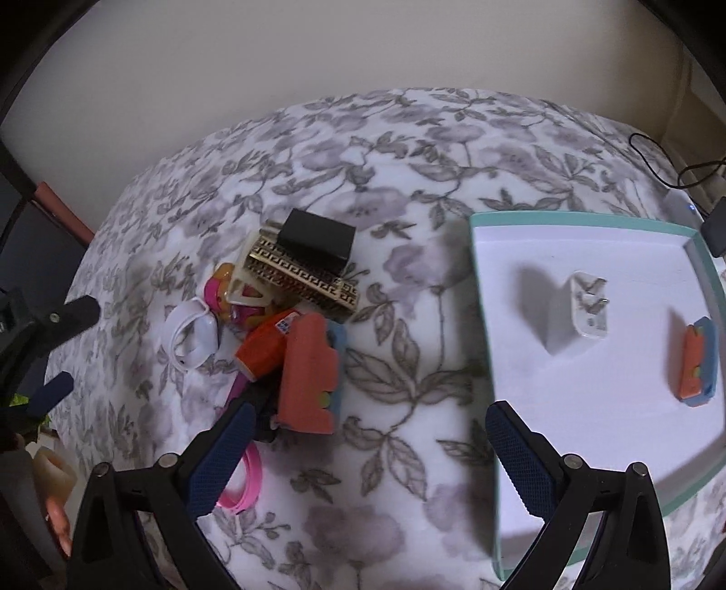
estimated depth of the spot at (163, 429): 19.2 centimeters
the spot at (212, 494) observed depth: 6.5 centimeters
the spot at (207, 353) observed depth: 21.1 centimeters
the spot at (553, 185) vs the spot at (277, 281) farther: the spot at (553, 185)
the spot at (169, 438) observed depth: 18.8 centimeters
